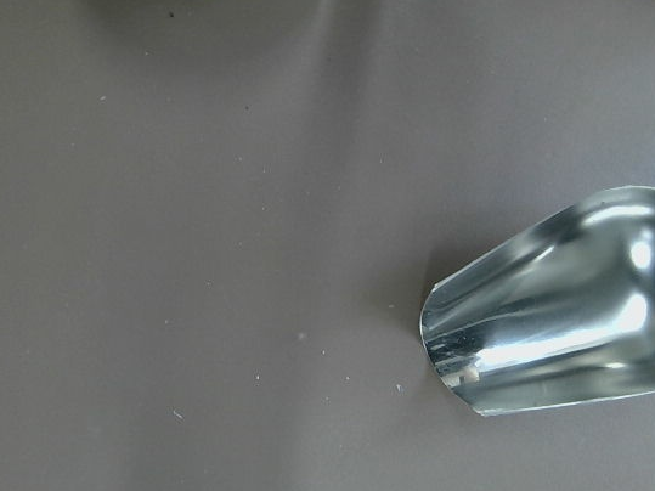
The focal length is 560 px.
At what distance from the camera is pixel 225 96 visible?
306mm

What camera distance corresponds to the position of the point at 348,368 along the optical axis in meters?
0.298

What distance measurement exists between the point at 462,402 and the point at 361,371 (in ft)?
0.184

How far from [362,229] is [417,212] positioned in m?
0.031

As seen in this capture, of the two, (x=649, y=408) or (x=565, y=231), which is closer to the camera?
(x=565, y=231)

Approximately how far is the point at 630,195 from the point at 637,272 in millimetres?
38

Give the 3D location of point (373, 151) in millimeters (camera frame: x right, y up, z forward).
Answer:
(25, 51, 302)

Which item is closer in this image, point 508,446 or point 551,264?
point 551,264

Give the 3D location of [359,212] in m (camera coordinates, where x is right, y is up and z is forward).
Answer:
(0.017, 0.018, 0.301)

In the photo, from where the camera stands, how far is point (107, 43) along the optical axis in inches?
12.19

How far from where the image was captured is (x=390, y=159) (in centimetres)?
30.2

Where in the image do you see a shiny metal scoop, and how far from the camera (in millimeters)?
(583, 304), 267 millimeters

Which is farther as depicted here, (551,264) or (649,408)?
(649,408)

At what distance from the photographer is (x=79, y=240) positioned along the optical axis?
305mm

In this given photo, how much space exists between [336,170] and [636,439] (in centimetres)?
21.4

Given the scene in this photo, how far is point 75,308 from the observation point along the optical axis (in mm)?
303

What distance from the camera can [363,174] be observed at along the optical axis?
30.2 cm

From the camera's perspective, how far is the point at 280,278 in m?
0.301
